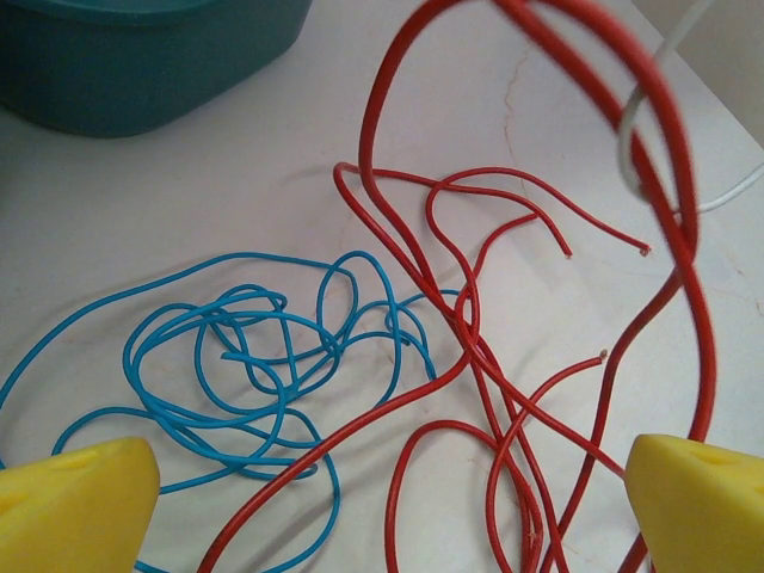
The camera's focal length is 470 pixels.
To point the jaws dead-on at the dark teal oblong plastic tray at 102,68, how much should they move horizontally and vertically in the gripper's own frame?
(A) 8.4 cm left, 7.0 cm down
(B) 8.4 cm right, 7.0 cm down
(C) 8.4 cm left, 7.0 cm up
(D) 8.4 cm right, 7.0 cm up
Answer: (C) 8.4 cm left, 7.0 cm up
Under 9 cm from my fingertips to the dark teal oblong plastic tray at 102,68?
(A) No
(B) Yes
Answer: (A) No
